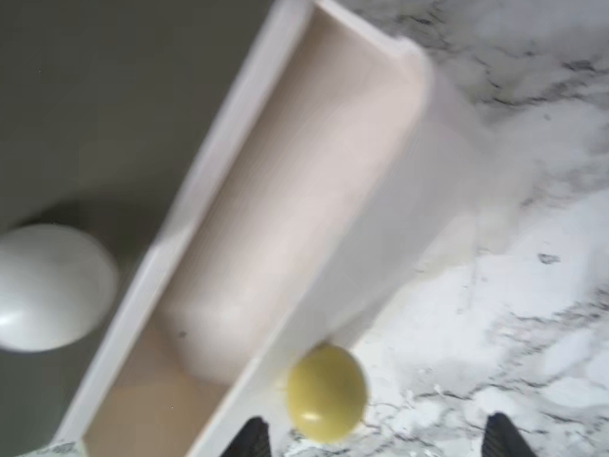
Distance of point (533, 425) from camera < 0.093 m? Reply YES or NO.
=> NO.
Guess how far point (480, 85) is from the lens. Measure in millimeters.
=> 213 mm.
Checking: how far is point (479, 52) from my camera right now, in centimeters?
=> 21.5 cm.
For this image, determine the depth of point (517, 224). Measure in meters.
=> 0.193 m.
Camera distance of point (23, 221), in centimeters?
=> 10.6 cm.
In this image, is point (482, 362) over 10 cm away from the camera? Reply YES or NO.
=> YES.
